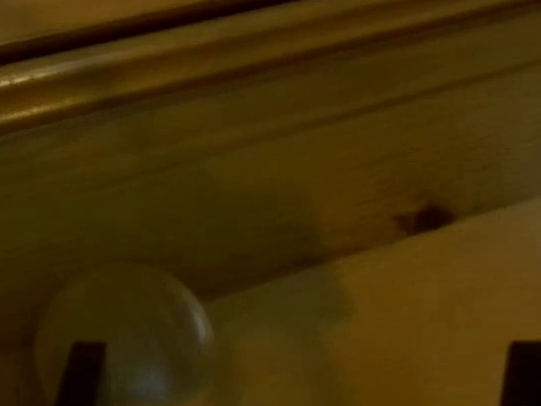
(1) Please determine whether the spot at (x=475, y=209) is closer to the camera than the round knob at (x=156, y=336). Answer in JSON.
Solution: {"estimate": false}
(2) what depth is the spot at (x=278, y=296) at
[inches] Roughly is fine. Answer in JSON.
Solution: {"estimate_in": 8}
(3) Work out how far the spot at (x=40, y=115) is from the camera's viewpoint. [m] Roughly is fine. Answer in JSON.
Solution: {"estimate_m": 0.22}
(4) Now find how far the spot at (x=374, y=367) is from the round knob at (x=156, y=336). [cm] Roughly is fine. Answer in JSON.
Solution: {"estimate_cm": 6}
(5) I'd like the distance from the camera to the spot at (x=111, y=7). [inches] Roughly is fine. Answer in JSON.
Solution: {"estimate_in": 10}
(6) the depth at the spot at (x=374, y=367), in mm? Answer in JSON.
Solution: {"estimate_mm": 206}
